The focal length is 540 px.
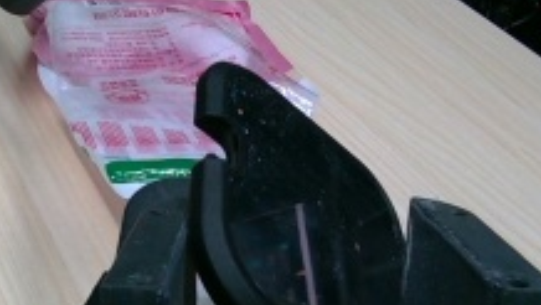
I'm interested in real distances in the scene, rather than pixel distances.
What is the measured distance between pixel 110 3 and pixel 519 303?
30.5cm

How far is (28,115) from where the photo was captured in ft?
0.918

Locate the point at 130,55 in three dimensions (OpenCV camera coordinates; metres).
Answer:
(-0.076, -0.052, 0.294)

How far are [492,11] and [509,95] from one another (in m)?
1.501

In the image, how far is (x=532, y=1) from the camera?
1904mm

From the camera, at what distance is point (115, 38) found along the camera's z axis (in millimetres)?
301

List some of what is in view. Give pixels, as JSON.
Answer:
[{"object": "black hinged lid", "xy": [306, 269]}]

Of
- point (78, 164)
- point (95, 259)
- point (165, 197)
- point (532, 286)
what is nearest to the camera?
point (532, 286)

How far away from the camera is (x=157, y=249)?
0.080m

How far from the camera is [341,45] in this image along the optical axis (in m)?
0.437

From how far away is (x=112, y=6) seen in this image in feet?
1.055

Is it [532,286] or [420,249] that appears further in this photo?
[420,249]

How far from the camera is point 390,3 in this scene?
53.5cm

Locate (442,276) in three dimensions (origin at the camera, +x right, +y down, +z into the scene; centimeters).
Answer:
(2.8, 2.0, 8.6)

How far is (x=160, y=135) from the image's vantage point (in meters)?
0.229

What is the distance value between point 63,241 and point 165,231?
6.33 inches

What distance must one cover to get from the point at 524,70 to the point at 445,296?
18.70 inches

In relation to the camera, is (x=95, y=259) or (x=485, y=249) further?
(x=95, y=259)
